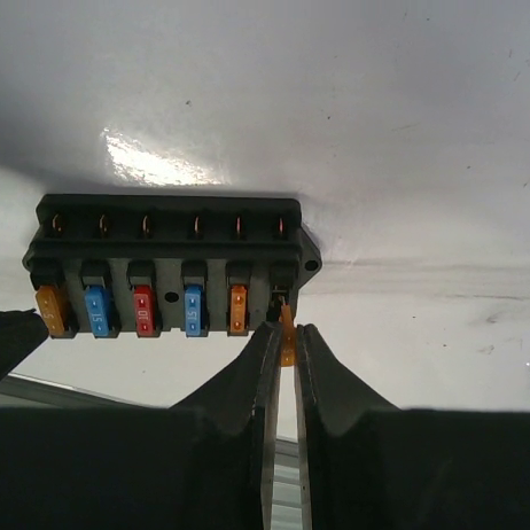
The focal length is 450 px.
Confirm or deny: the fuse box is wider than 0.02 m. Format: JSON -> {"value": true}
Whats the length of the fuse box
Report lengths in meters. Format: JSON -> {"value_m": 0.106}
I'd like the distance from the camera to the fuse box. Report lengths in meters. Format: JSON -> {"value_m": 0.150}
